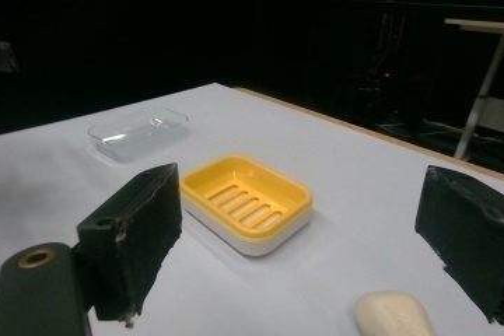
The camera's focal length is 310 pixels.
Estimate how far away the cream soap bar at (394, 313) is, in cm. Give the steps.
Physical span: about 4.8 cm
Endpoints: (354, 313), (426, 313)
Span in pixels = 426 - 354 = 72 px
Distance = focal length * physical span / span in pixels = 310 * 4.8 / 72 = 20.7 cm
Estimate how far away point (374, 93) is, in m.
1.89
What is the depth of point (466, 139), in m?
1.44
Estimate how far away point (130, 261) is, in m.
0.06
